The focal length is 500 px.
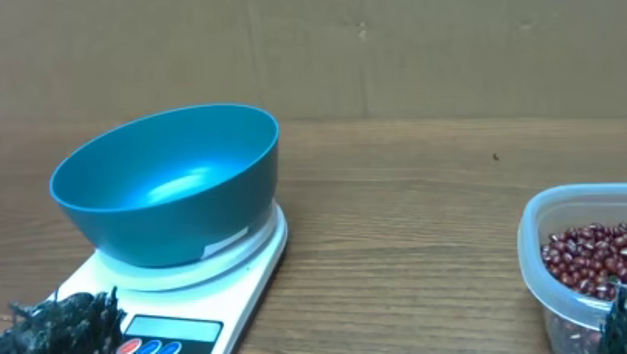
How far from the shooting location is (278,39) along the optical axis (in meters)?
0.636

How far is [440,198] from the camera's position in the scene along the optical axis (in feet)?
1.507

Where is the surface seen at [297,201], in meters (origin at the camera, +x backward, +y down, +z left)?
(-0.494, 0.023, 0.014)

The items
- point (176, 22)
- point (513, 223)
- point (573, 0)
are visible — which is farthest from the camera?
point (176, 22)

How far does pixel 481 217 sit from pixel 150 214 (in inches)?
10.46

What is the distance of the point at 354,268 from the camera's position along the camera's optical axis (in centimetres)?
39.6

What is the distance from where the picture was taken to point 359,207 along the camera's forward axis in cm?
46.9

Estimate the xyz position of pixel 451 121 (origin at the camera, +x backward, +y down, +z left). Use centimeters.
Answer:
(-60.1, -6.8, -17.1)

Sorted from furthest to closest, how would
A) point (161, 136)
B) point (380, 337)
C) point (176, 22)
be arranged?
1. point (176, 22)
2. point (161, 136)
3. point (380, 337)

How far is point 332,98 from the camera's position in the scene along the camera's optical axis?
650 millimetres

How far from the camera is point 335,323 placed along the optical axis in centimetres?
35.0

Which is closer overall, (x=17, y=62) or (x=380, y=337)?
(x=380, y=337)

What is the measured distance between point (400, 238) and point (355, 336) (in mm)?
107

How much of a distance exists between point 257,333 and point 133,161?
0.192m

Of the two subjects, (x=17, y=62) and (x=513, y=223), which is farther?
(x=17, y=62)

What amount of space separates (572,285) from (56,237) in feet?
1.489

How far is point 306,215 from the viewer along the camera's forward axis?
0.472 m

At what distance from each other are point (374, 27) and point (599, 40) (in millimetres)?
255

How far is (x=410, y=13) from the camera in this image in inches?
22.30

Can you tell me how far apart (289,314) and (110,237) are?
0.427 ft

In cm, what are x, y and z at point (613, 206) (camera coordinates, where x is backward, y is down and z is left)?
(-30.7, 2.0, -19.4)

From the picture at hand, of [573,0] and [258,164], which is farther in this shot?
[573,0]

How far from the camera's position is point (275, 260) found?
1.302ft
